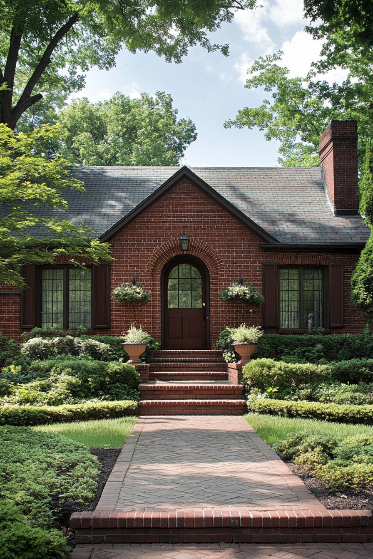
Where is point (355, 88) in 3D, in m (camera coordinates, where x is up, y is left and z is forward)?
(8.55, -7.57, 22.69)

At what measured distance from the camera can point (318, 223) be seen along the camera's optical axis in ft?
51.1

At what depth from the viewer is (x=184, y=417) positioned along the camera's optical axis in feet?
33.2

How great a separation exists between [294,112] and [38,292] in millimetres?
17433

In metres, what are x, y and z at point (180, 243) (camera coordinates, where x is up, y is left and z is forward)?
(1.03, 0.18, 14.55)

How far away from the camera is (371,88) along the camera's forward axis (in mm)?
21797

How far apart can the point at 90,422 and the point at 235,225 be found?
748cm

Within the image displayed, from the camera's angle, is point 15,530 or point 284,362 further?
point 284,362

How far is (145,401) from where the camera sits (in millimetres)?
10508

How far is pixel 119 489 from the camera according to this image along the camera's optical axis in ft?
18.0

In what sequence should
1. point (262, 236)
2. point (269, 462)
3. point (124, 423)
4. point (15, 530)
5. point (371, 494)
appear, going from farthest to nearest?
point (262, 236)
point (124, 423)
point (269, 462)
point (371, 494)
point (15, 530)

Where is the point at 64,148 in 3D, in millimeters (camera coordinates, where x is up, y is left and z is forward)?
(8049, 7462, 31094)

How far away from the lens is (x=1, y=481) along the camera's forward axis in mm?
5281

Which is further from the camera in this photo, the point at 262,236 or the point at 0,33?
the point at 0,33

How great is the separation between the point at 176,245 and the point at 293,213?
13.5 ft

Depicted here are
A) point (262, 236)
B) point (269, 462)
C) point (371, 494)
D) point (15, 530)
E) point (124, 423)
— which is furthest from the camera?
point (262, 236)

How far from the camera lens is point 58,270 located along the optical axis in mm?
14797

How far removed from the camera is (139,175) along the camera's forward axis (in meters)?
17.9

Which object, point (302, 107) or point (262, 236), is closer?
point (262, 236)

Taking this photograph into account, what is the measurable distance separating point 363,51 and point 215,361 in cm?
1402

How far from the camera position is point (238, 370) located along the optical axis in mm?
11570

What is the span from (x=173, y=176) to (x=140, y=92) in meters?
20.9

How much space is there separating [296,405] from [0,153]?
7.41 meters
